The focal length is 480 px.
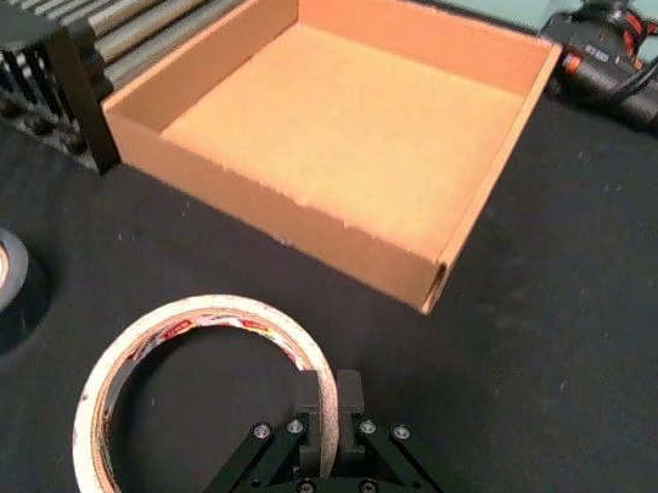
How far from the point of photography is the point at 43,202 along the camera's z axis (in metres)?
0.257

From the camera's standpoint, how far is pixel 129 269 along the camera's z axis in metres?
0.233

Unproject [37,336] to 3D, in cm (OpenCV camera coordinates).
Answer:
(-13.1, 4.0, 20.9)

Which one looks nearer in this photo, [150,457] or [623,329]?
[150,457]

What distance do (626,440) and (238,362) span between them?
0.522ft

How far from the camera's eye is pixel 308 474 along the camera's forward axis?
0.153 m

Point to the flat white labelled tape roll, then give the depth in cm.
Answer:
(212, 314), 19.7 cm

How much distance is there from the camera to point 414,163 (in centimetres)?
28.3

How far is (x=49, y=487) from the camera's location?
173 mm

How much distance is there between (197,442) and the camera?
18.6 cm

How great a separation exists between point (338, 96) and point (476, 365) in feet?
0.646

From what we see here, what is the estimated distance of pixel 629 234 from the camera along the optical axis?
258mm

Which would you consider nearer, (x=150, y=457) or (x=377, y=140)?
(x=150, y=457)

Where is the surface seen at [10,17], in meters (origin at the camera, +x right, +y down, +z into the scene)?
(-0.146, -0.105, 0.211)

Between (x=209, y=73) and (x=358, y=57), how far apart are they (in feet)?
0.362

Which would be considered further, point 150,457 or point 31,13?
point 31,13

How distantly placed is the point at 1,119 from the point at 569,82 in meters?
0.368

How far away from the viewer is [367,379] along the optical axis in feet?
0.668
